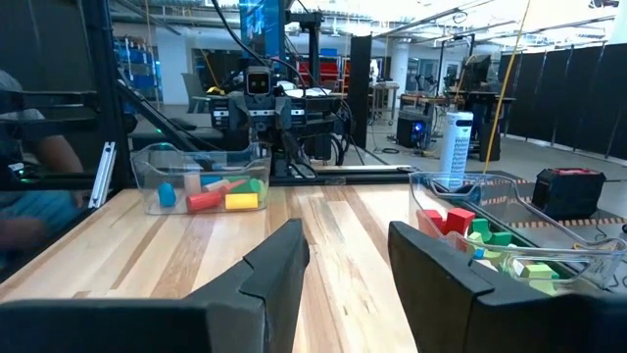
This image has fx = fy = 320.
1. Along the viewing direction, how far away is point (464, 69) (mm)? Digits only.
4538
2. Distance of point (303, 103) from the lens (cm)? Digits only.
62.7
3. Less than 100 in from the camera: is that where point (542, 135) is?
no
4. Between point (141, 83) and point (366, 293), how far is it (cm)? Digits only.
508.5
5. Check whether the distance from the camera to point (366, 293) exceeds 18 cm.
yes
